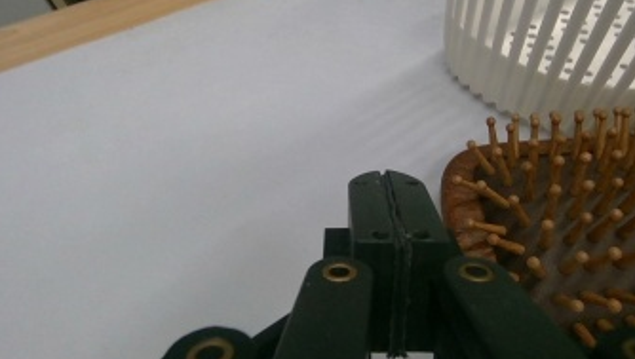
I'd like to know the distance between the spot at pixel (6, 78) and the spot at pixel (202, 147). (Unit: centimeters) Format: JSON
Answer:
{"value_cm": 13.4}
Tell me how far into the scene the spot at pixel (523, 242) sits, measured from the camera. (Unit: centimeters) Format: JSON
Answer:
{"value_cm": 11.1}
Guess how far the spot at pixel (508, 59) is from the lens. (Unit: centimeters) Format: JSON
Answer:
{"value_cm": 15.6}
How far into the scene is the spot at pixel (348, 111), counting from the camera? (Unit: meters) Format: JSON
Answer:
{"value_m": 0.194}
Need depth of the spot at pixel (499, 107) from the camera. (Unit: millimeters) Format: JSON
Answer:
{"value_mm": 177}
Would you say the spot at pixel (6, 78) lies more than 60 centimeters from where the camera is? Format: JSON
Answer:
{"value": false}
